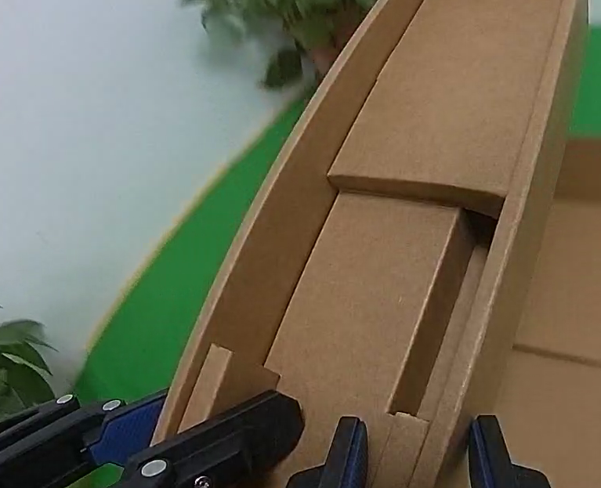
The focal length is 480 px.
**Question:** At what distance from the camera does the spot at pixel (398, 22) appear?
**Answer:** 8.2 in

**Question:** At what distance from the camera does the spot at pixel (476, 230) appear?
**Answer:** 6.4 in

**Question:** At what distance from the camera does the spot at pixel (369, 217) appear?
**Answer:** 6.9 in

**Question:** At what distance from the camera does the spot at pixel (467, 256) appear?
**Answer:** 6.3 in

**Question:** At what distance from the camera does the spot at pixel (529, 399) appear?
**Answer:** 13.0 in

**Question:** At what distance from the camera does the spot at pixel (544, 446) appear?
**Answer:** 11.9 in

